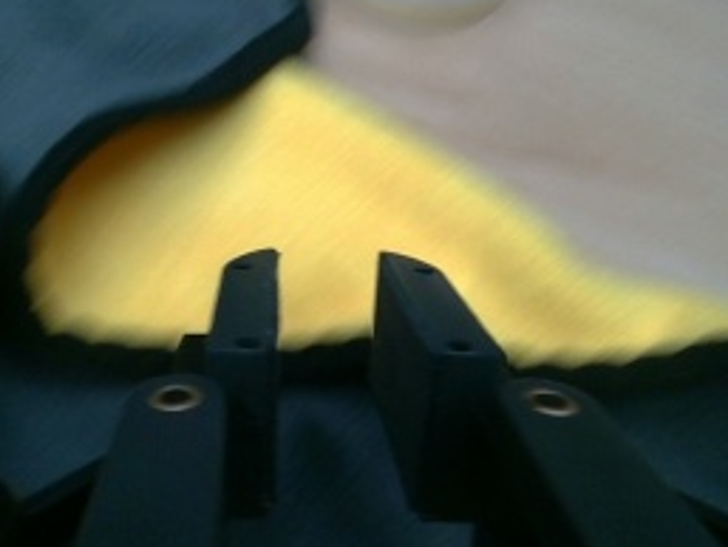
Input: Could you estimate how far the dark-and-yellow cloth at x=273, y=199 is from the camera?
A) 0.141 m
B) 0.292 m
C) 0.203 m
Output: A)
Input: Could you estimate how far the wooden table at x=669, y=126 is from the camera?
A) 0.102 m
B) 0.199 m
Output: B)
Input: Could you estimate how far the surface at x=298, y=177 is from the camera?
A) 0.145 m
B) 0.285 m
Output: A)
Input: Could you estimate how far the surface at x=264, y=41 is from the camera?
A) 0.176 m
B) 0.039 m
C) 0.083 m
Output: A)
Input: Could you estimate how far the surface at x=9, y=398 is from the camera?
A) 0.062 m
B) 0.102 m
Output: B)
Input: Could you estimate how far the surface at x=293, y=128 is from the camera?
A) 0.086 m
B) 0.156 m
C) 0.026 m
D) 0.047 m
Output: B)
